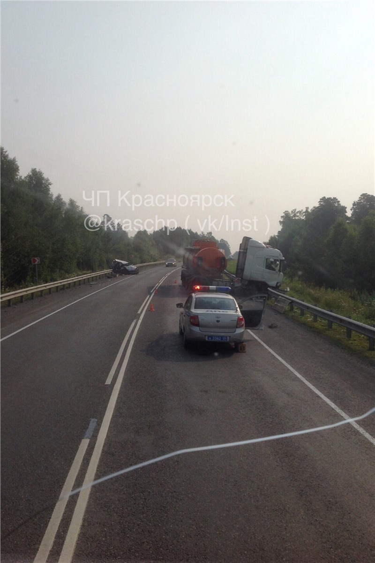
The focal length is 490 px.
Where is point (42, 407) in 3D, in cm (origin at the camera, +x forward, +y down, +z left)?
(839, 214, 246)

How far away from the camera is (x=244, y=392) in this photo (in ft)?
31.2

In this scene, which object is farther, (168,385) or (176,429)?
(168,385)

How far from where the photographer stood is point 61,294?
107 ft

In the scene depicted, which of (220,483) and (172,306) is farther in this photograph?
(172,306)

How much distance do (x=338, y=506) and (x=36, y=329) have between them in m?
14.4

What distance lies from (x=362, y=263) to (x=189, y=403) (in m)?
45.4

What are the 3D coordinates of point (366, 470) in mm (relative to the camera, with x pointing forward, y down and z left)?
(5953, 2284, -2165)

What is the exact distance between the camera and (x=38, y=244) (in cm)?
4616

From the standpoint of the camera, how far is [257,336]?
55.4 feet

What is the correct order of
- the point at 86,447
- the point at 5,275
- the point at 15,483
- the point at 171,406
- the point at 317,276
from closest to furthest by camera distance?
the point at 15,483 → the point at 86,447 → the point at 171,406 → the point at 5,275 → the point at 317,276

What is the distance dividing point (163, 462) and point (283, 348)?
29.5 ft

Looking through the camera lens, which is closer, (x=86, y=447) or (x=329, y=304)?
(x=86, y=447)

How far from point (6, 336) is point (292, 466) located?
12.5m

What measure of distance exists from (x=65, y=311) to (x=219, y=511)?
19.4m

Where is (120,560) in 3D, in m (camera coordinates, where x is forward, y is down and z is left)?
(4.10, 2.32, 0.56)

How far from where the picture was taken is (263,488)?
17.8 ft

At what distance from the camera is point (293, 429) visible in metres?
7.42

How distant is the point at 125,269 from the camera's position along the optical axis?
2494 inches

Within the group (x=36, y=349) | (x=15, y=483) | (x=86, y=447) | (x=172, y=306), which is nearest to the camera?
(x=15, y=483)

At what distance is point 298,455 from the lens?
6387 mm

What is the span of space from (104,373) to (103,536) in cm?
663

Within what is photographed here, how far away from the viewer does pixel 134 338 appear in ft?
51.6
